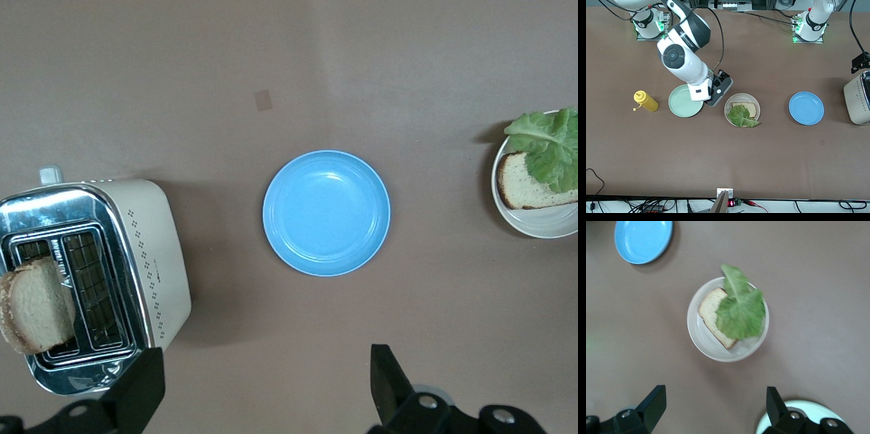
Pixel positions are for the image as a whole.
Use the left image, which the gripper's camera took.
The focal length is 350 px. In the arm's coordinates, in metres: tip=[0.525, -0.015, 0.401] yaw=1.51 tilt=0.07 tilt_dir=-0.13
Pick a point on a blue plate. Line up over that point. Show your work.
Blue plate: at (328, 211)
Spot straight below the gripper: (286, 219)
Gap right in the picture ≈ 0.067 m
Gap up in the picture ≈ 0.010 m
Picture right, in the arm's axes = (cos(yaw), sin(yaw)) = (cos(1.51), sin(1.51)) = (0.061, 0.998)
Picture up, in the arm's axes = (-sin(yaw), cos(yaw)) = (-0.998, 0.061)
Move = gap right · picture right + gap up · picture up = 0.067 · (0.061, 0.998) + 0.010 · (-0.998, 0.061) = (-0.006, 0.067) m
Target = tip + move = (0.525, -0.015) + (-0.006, 0.067) = (0.519, 0.052) m
Length of the move = √((-0.006)² + 0.067²) = 0.067 m
Lined up before the move (within 0.02 m)? 0.067 ≥ 0.02, so no
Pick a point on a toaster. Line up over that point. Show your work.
Toaster: at (149, 244)
Spot straight below the gripper: (286, 219)
Gap right in the picture ≈ -0.172 m
Gap up in the picture ≈ -0.010 m
Picture right, in the arm's axes = (cos(yaw), sin(yaw)) = (cos(1.51), sin(1.51)) = (0.061, 0.998)
Picture up, in the arm's axes = (-sin(yaw), cos(yaw)) = (-0.998, 0.061)
Move = gap right · picture right + gap up · picture up = -0.172 · (0.061, 0.998) + (-0.010) · (-0.998, 0.061) = (-0.001, -0.172) m
Target = tip + move = (0.525, -0.015) + (-0.001, -0.172) = (0.524, -0.187) m
Length of the move = √((-0.001)² + (-0.172)²) = 0.172 m
Lined up before the move (within 0.02 m)? 0.172 ≥ 0.02, so no
